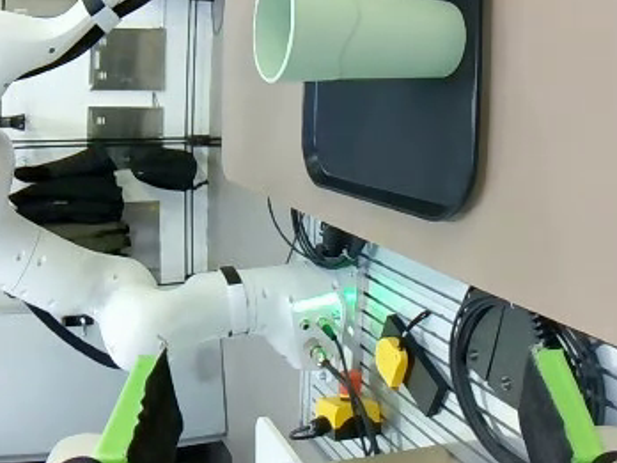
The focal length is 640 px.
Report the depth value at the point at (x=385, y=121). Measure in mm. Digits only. 633
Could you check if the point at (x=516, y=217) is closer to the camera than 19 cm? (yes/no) no
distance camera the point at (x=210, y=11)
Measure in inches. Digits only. 167.2
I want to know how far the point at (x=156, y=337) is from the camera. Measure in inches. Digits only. 36.7
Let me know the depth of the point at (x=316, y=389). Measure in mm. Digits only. 1139
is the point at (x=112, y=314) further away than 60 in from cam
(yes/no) no
